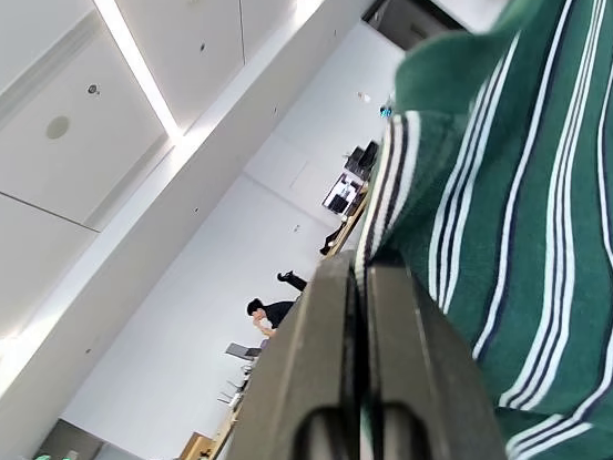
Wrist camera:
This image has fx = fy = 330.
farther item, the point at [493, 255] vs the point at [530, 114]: point at [530, 114]
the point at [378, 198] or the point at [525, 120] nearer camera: point at [378, 198]
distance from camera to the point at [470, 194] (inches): 4
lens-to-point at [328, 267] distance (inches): 3
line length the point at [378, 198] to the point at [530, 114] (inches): 4
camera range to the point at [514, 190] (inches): 5
